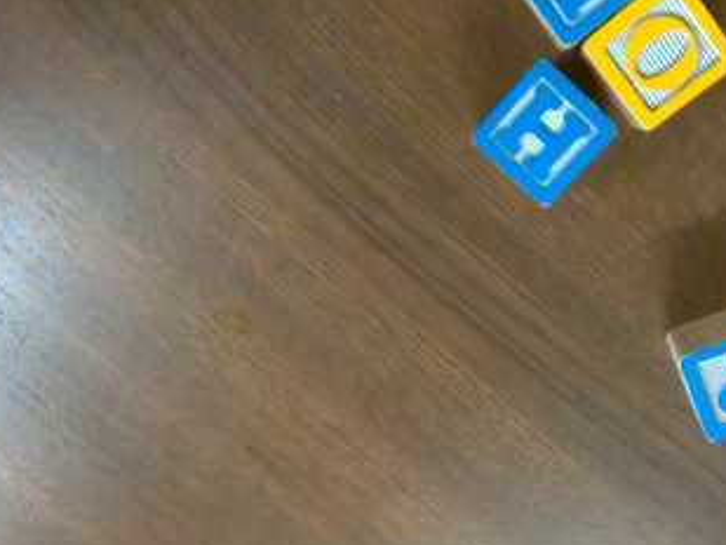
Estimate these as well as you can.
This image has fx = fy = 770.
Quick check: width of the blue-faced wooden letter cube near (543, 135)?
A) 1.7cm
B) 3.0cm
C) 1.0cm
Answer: B)
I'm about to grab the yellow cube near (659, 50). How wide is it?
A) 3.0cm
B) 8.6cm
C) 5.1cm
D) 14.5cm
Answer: A)
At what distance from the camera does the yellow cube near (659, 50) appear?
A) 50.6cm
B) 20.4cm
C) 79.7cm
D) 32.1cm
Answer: B)
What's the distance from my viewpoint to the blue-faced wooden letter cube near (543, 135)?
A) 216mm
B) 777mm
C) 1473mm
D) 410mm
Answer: A)
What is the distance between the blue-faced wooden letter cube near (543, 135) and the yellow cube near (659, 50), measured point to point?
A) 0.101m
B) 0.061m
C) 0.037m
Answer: C)
